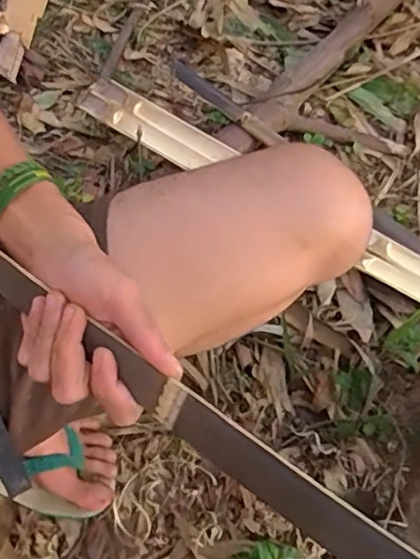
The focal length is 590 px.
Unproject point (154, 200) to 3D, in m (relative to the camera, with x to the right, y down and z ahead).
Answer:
(-0.044, -0.063, 0.460)

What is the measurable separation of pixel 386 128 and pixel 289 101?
19.5 centimetres

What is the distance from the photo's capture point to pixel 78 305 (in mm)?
357

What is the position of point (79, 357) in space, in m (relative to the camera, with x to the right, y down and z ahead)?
(-0.078, 0.047, 0.349)

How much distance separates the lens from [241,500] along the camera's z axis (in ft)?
2.322

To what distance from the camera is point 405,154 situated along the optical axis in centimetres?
103.6

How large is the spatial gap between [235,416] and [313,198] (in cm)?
40.0

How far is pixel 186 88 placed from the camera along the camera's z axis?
1032mm

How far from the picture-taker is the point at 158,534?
68.6 cm

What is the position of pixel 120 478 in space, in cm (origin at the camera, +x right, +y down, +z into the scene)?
(-10.8, 23.9, 71.3)

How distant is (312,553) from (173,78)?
0.794m

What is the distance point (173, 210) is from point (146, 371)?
15.6cm

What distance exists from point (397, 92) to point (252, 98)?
282 millimetres

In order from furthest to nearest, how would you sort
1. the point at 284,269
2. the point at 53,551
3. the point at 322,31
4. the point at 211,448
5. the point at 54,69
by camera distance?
1. the point at 322,31
2. the point at 54,69
3. the point at 53,551
4. the point at 284,269
5. the point at 211,448

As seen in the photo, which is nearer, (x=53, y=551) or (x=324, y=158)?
(x=324, y=158)

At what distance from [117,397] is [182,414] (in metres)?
0.040

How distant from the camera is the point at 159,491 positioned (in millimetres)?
711

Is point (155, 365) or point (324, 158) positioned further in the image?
point (324, 158)

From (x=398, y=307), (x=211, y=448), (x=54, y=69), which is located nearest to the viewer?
(x=211, y=448)

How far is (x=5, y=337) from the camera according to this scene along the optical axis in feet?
1.508

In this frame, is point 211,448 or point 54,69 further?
point 54,69

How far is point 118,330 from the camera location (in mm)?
356

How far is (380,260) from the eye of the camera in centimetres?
86.5
